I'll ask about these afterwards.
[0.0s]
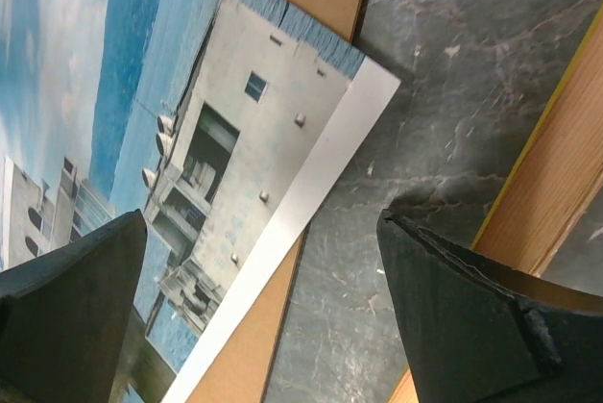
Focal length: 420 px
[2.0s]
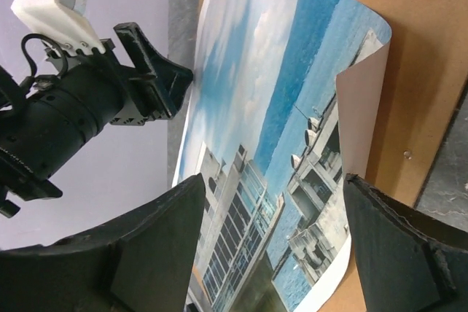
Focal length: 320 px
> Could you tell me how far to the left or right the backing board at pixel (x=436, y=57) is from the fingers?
right 79 mm
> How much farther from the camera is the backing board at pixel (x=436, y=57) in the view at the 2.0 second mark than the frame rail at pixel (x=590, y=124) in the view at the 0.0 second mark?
45 mm
